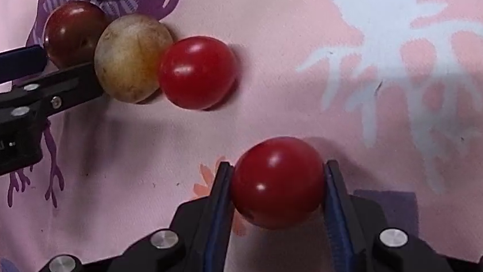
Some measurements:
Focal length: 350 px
Query: Suppose the image is rotated 180 degrees. Which of the dark red tomato at (73, 31) or the red cherry tomato at (197, 72) would end up nearer the bottom edge?
Result: the dark red tomato
Query: If the arm slides the dark red tomato at (73, 31) to the right in the image, does that move it toward or away from the red cherry tomato at (197, 72)?
Result: toward
Query: If the dark red tomato at (73, 31) slid steadily leftward across the picture while the red cherry tomato at (197, 72) stayed put, would their side-to-side gap shrink at first?
Result: no
Query: If only the right half of the picture were blacked out, would the brown round fruit at (132, 58) be mostly blacked out too?
Result: no
